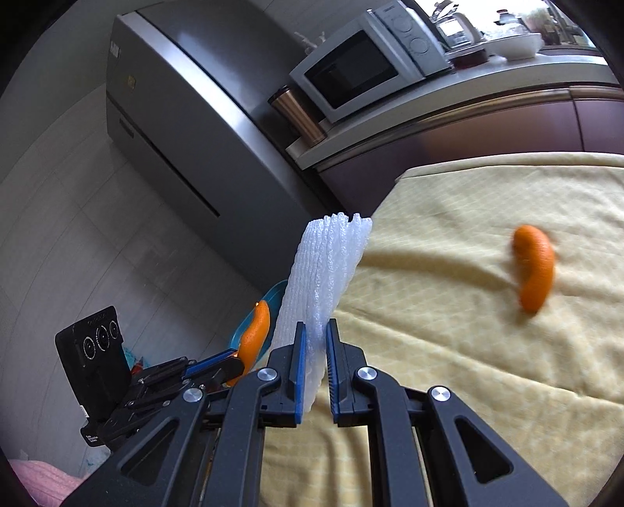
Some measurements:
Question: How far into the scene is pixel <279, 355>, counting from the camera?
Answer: 0.094 meters.

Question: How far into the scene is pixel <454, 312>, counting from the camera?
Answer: 0.156 meters.

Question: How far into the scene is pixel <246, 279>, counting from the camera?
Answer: 1.550 meters.

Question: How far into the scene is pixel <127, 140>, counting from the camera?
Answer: 0.831 meters.

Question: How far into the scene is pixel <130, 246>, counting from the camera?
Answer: 1.097 meters.

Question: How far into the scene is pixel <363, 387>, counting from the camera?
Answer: 0.073 meters.

